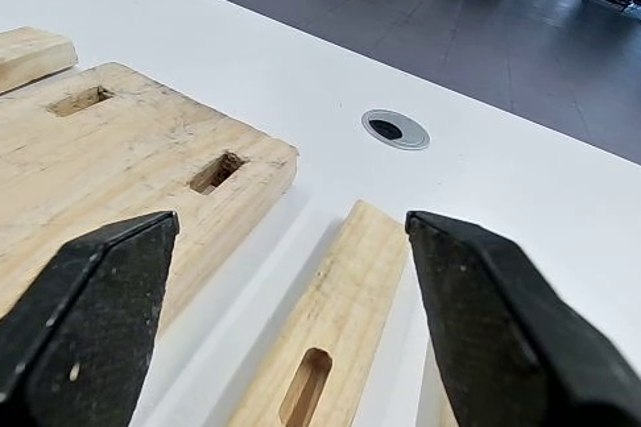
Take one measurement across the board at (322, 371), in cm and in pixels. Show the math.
True size: about 3.5 cm
Edge pixels: (275, 343), (360, 393)
Apparent size = sqrt((360 - 275)^2 + (393 - 343)^2) = 99 px
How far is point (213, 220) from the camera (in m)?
0.178
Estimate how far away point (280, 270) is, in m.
0.200
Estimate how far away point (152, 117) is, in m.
0.223
